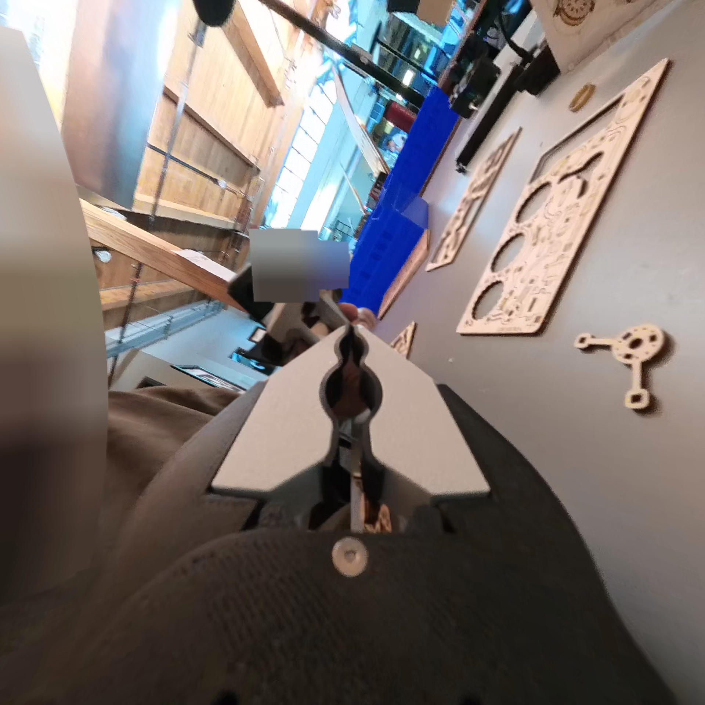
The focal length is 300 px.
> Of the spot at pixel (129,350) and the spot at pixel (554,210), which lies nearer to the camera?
the spot at pixel (554,210)
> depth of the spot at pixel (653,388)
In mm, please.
99 mm
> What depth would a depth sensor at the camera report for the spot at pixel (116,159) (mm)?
2032 mm
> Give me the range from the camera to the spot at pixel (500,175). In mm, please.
325 mm
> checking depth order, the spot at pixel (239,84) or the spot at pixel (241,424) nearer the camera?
the spot at pixel (241,424)
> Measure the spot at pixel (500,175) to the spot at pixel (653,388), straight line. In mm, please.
312 mm
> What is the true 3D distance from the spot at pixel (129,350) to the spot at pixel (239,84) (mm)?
4217 mm
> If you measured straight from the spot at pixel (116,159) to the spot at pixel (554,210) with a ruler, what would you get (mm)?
2820 mm
